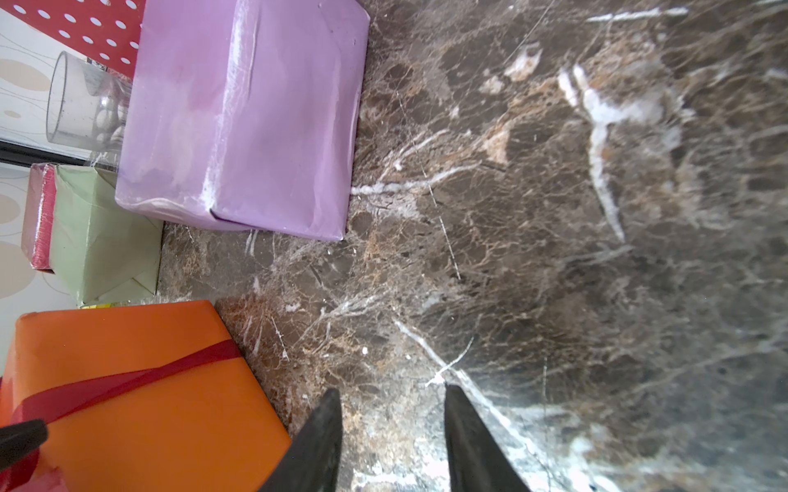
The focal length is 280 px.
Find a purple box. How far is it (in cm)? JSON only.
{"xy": [243, 115], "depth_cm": 11.7}
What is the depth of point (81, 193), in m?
0.289
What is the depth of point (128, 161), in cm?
17.2
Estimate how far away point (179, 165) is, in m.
0.131
